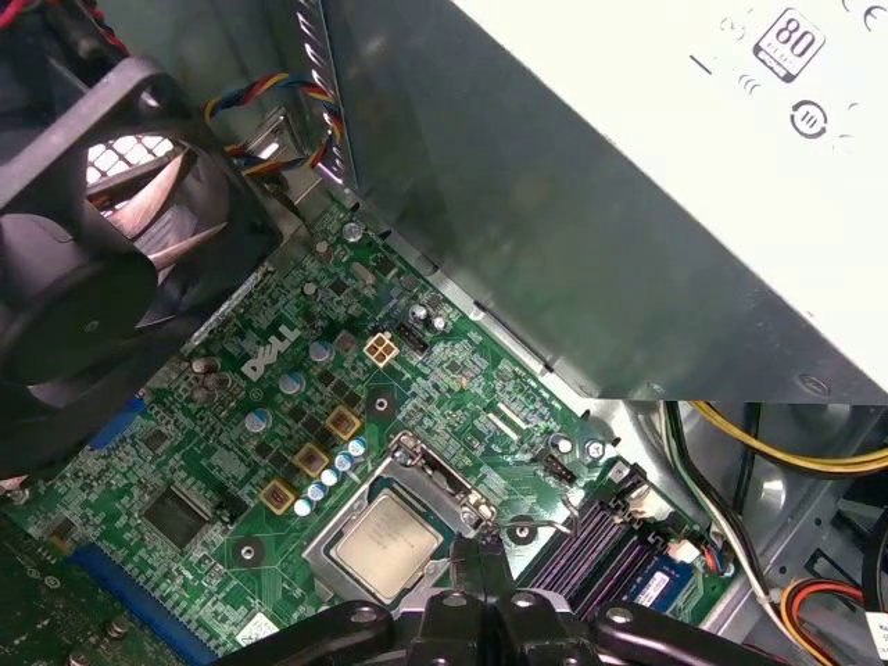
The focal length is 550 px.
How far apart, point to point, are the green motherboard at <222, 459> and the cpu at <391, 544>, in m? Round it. 0.07 m
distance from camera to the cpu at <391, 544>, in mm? 209 mm
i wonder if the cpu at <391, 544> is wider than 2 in no
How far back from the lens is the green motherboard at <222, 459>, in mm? 211 mm
